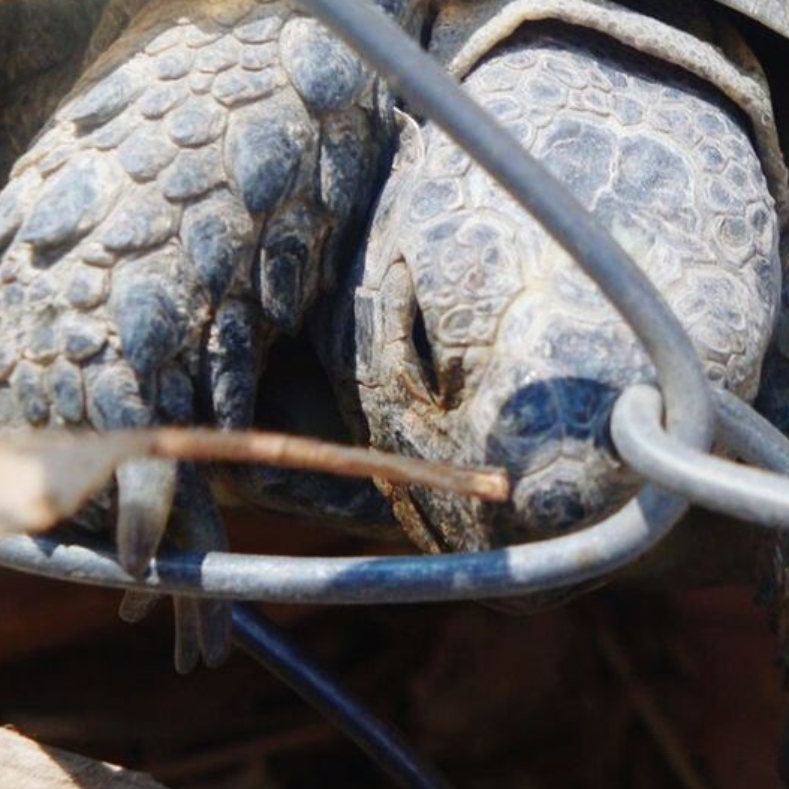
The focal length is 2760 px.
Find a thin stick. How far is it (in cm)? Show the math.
Pixel: (325, 460)
Edges: (148, 436), (506, 485)
Size in pixels = √((506 − 148)² + (485 − 436)²) = 361 px
Real size ≈ 2.2 cm
Distance = focal length × real size / size in pixels = 2760 × 2.2 / 361 = 16.8 cm
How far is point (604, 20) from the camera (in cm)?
21.4
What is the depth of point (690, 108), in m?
0.213
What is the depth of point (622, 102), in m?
0.209
